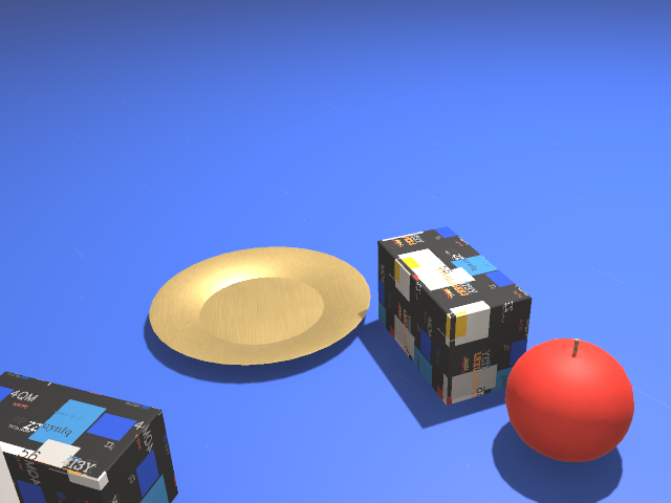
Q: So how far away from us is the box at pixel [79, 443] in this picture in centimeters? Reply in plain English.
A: It's about 39.6 centimetres away.
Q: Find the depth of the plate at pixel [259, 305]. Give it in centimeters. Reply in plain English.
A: The plate at pixel [259, 305] sits about 63.5 centimetres away.
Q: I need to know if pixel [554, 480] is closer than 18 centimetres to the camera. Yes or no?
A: No
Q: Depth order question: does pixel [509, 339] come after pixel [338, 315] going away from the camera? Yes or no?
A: No
